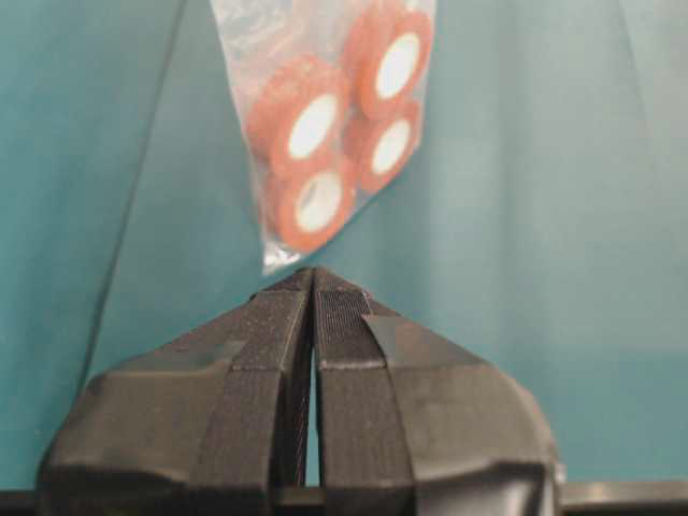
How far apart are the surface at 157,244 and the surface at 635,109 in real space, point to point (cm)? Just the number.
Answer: 32.7
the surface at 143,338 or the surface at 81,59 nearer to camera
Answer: surface at 143,338
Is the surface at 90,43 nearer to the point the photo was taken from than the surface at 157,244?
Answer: No
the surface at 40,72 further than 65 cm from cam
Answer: No
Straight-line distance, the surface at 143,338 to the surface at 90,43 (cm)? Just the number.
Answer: 23.8
